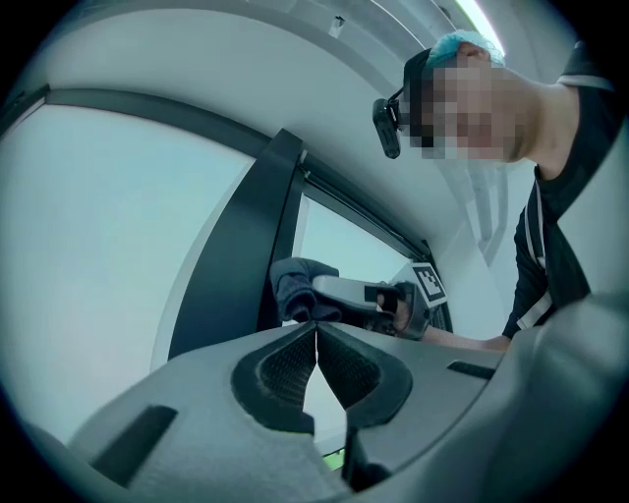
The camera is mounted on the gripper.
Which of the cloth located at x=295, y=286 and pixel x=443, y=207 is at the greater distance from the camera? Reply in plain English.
Comparing the cloth located at x=295, y=286 with pixel x=443, y=207, the object at greater depth is pixel x=443, y=207.

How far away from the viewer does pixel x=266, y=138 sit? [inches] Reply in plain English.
Measured from the camera, pixel x=266, y=138 is 15.1 inches away.

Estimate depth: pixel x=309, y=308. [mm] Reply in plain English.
The distance between the lens and pixel x=309, y=308 is 145 millimeters.

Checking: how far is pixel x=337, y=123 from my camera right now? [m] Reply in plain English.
Along the camera's viewing axis, pixel x=337, y=123 is 0.349 meters out.

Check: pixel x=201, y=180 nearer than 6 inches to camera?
Nope.

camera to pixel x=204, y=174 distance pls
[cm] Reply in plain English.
The range from the camera to pixel x=204, y=174 is 30.9 centimeters.

